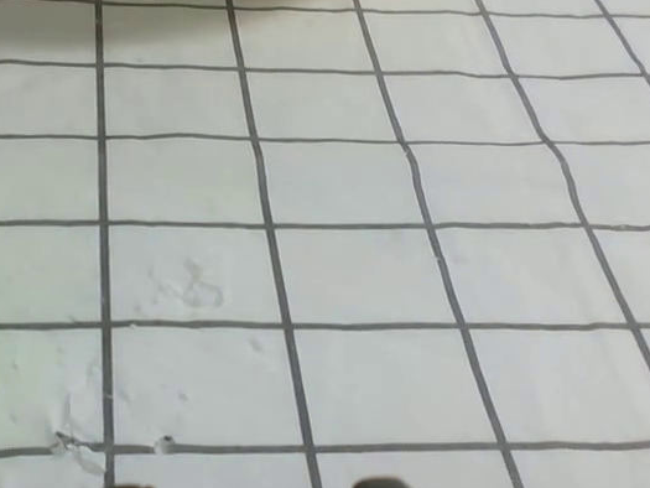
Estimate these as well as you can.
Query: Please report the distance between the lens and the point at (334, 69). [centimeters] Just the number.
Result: 38.6
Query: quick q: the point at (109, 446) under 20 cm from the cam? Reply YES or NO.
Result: NO
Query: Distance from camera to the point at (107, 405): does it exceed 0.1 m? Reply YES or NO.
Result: YES
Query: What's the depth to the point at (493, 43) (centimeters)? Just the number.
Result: 41.3
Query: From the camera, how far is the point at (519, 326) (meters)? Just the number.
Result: 0.307
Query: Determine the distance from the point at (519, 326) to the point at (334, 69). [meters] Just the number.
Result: 0.123
